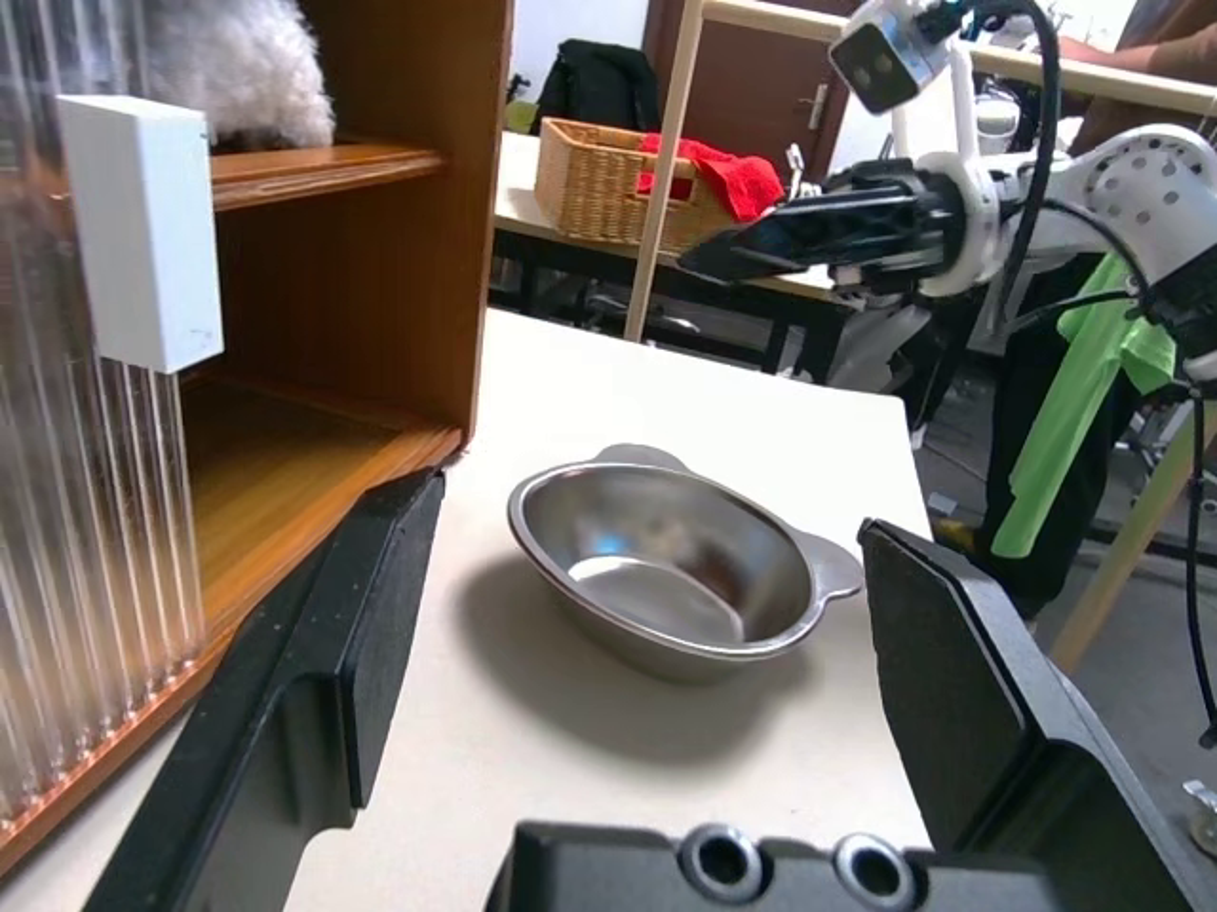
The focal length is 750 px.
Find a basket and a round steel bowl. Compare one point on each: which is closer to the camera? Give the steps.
Basket: pixel (590, 170), depth ~ 125.2 cm
Round steel bowl: pixel (687, 578), depth ~ 39.3 cm
Depths: 39.3 < 125.2
Answer: round steel bowl
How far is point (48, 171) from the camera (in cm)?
15.9
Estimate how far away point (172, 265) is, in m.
0.17
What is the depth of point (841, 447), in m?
0.60
